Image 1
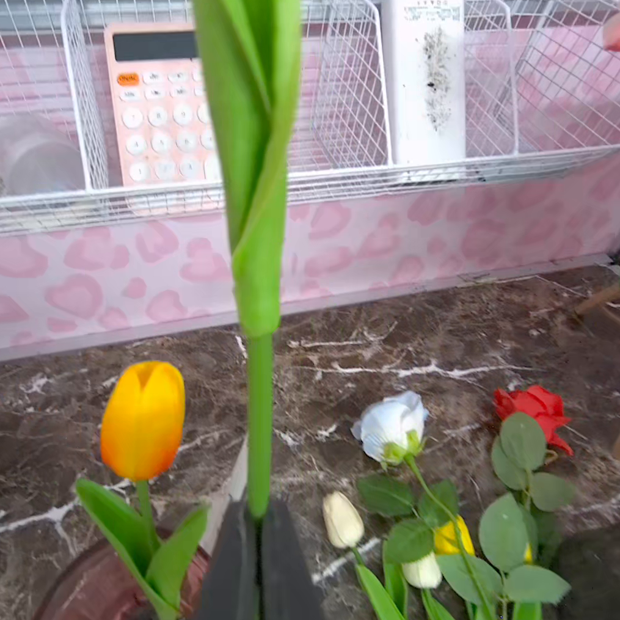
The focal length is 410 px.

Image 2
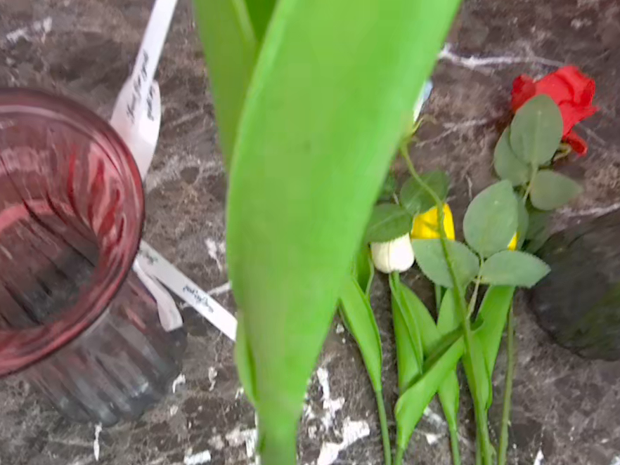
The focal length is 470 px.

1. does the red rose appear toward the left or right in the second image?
right
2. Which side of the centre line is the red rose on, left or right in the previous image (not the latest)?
right
